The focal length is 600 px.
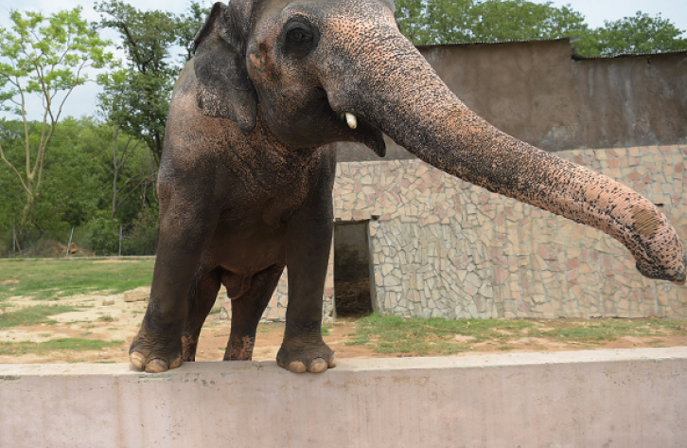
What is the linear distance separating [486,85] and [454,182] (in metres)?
1.75

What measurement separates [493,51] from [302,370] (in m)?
8.96

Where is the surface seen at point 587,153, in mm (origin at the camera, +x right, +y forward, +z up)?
(4260, 10422, 1224)

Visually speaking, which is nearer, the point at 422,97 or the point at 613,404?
the point at 422,97

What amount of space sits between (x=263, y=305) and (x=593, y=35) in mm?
27626

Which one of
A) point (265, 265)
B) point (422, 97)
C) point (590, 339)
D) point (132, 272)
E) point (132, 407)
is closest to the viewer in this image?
point (422, 97)

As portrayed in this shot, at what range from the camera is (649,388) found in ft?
8.79

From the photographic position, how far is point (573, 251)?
34.4ft

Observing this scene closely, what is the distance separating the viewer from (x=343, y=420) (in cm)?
264

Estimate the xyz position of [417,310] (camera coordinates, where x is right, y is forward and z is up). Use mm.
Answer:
(1303, 10461, -1511)

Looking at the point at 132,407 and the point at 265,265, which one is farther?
the point at 265,265

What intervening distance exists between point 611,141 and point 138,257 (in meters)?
19.0

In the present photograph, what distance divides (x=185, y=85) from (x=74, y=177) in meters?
34.5

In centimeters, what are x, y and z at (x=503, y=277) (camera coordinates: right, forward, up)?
(281, 1045, -95)

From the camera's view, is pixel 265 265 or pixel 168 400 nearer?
pixel 168 400

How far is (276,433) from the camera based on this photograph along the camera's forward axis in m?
2.65

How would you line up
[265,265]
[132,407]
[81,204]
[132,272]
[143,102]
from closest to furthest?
[132,407], [265,265], [132,272], [143,102], [81,204]

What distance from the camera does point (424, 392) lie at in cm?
266

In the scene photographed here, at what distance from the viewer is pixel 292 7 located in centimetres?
212

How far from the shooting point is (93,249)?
26.2m

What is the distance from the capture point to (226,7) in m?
2.44

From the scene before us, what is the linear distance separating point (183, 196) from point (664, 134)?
10.2 meters

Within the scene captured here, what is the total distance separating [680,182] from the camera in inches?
411
